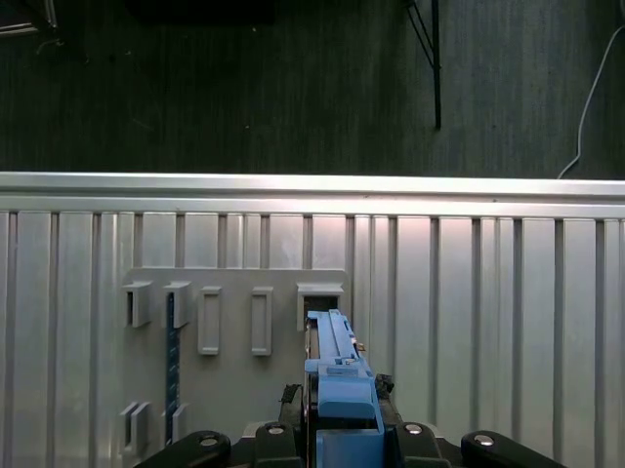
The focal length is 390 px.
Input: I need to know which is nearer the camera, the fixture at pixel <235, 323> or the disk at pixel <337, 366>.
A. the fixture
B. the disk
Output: B
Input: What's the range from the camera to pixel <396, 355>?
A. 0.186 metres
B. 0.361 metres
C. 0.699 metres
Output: B
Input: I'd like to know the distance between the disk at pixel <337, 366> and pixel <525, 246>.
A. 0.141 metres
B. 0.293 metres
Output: B
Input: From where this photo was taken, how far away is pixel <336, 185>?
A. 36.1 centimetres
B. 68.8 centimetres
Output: A
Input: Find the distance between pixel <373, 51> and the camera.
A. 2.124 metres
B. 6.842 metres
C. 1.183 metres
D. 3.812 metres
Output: C
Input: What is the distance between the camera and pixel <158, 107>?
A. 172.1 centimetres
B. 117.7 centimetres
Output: B
